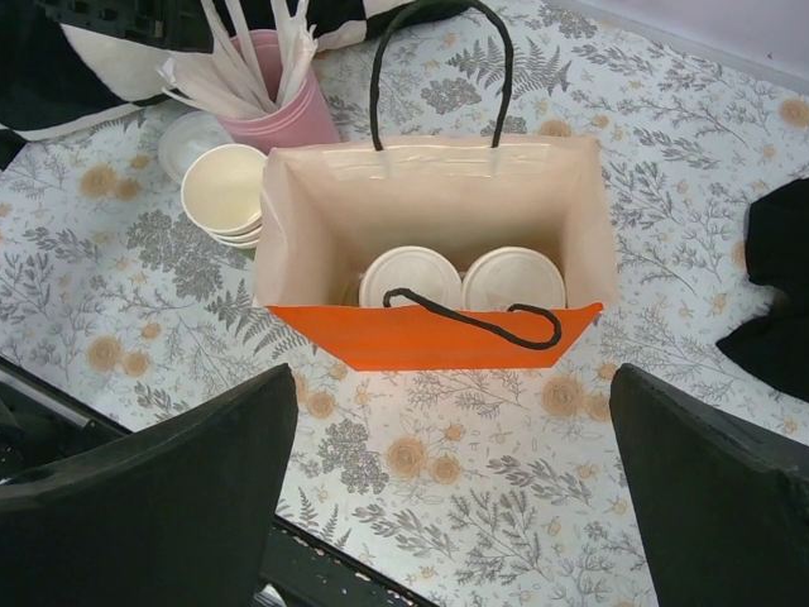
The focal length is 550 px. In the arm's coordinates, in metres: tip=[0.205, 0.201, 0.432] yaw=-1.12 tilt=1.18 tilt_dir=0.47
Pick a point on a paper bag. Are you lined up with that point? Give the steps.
Paper bag: pixel (463, 196)
Where the gripper would land, going straight down: (478, 453)
Gap right in the image ≈ -0.006 m
Gap up in the image ≈ 0.186 m
Image right, in the arm's axes = (cos(yaw), sin(yaw)) = (cos(-1.12), sin(-1.12)) = (0.436, -0.900)
Image up, in the arm's axes = (-sin(yaw), cos(yaw)) = (0.900, 0.436)
Move = gap right × image right + gap up × image up = -0.006 × (0.436, -0.900) + 0.186 × (0.900, 0.436) = (0.165, 0.086) m
Goal = tip + move = (0.205, 0.201) + (0.165, 0.086) = (0.370, 0.287) m
Length of the move = √(0.165² + 0.086²) = 0.186 m
Lined up (within 0.02 m)? 0.186 ≥ 0.02, so no
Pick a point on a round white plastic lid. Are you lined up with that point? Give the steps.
Round white plastic lid: pixel (415, 268)
Where the gripper would land, going straight down: (478, 453)
Gap right in the image ≈ -0.048 m
Gap up in the image ≈ 0.143 m
Image right, in the arm's axes = (cos(yaw), sin(yaw)) = (cos(-1.12), sin(-1.12)) = (0.436, -0.900)
Image up, in the arm's axes = (-sin(yaw), cos(yaw)) = (0.900, 0.436)
Move = gap right × image right + gap up × image up = -0.048 × (0.436, -0.900) + 0.143 × (0.900, 0.436) = (0.108, 0.106) m
Goal = tip + move = (0.205, 0.201) + (0.108, 0.106) = (0.313, 0.307) m
Length of the move = √(0.108² + 0.106²) = 0.151 m
Lined up (within 0.02 m)? 0.151 ≥ 0.02, so no
